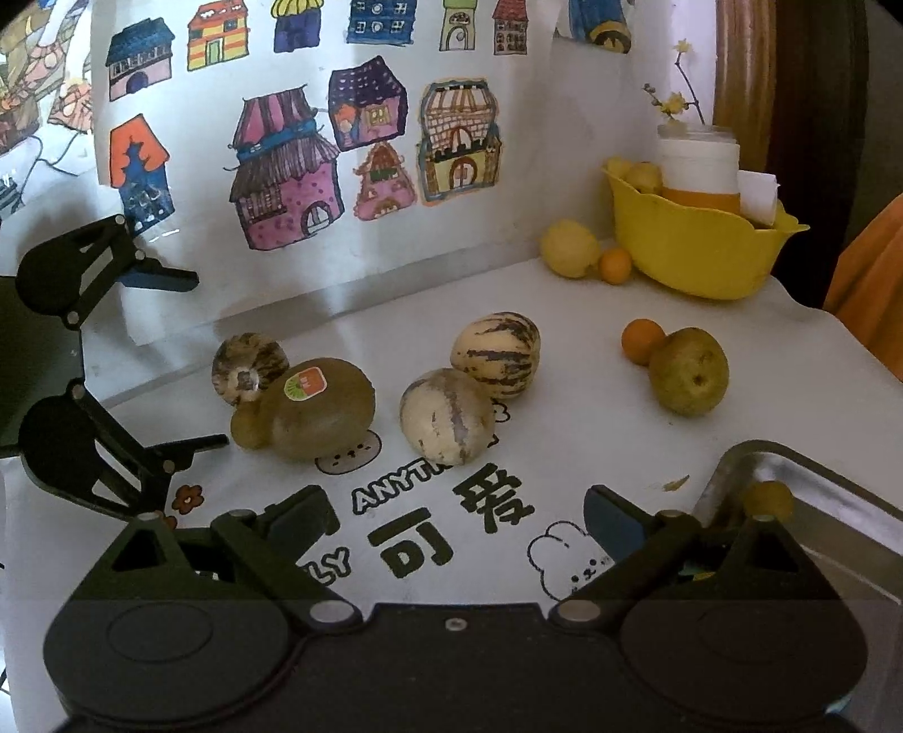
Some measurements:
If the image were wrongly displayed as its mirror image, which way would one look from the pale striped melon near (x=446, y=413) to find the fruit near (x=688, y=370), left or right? left
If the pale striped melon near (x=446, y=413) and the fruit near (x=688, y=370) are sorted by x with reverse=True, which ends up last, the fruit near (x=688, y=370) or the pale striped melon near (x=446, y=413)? the pale striped melon
